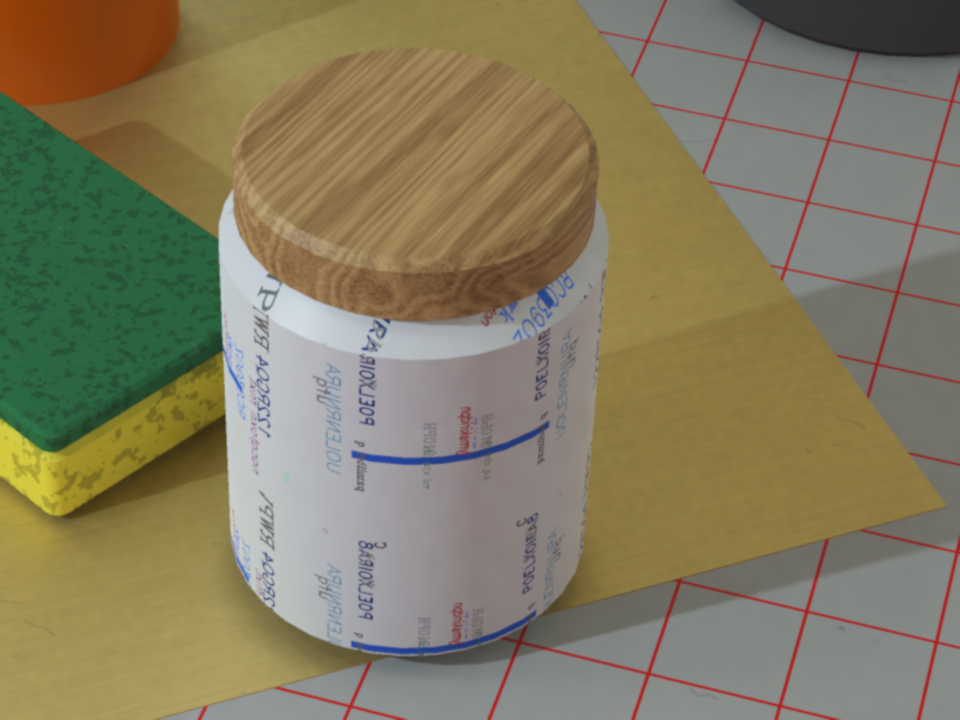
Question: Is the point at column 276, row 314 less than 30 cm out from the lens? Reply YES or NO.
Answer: NO.

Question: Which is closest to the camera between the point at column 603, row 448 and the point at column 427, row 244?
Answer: The point at column 427, row 244.

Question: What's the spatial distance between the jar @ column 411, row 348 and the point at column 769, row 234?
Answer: Roughly 19.1 cm.

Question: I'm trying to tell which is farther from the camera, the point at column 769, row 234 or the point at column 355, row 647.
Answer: The point at column 769, row 234.

